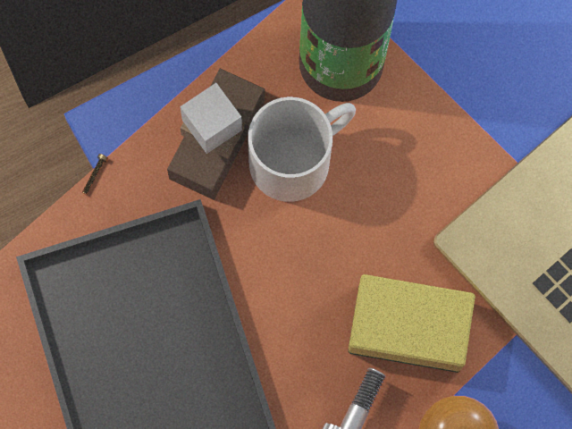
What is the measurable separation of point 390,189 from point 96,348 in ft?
1.097

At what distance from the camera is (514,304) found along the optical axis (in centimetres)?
160.0

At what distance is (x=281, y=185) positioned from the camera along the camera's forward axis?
1581mm

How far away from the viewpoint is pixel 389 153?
5.415ft

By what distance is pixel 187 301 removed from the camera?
160.5 centimetres

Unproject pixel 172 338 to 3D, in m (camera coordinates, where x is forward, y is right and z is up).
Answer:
(1.596, -0.111, -0.122)

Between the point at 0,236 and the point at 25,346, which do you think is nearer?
the point at 25,346

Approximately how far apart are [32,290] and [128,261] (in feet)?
0.325

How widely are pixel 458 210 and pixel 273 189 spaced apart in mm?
191

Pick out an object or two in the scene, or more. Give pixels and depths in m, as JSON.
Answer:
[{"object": "bolt", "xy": [95, 172], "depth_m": 1.633}]

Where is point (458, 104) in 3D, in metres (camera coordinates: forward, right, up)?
(1.666, 0.178, 0.113)

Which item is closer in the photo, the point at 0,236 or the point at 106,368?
the point at 106,368

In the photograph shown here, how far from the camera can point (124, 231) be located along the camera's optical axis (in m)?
1.612

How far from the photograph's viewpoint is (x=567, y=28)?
1689 mm

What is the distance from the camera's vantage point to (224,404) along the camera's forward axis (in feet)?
5.183

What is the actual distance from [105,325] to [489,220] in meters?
0.396

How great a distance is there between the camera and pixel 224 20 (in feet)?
7.742
